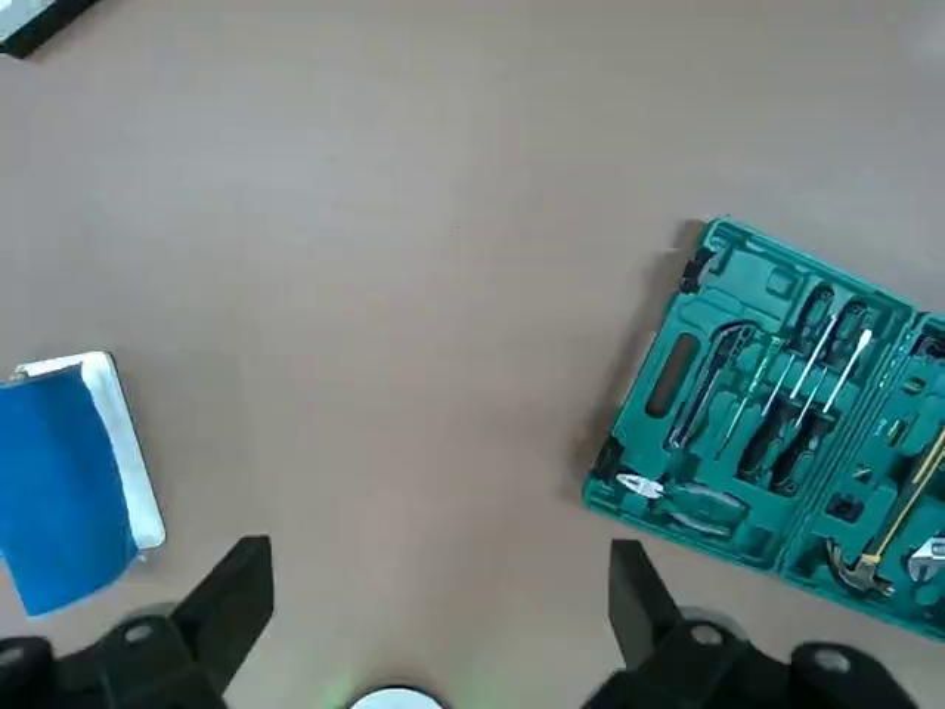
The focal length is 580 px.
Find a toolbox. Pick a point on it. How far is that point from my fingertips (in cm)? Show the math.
Where the fingertips would meet: at (444, 548), depth: about 15.6 cm
Toolbox: at (775, 443), depth: about 65.8 cm
Forward = object depth - fingertip depth = 65.8 - 15.6 = 50.2 cm
Right of the fingertips: about 35.6 cm
Down from the fingertips: about 4.3 cm
Total distance = sqrt(forward^2 + right^2 + down^2) = sqrt(50.2^2 + 35.6^2 + 4.3^2) = 61.7 cm
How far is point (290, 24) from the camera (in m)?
0.590
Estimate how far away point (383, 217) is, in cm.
62.9
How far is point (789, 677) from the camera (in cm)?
9.3
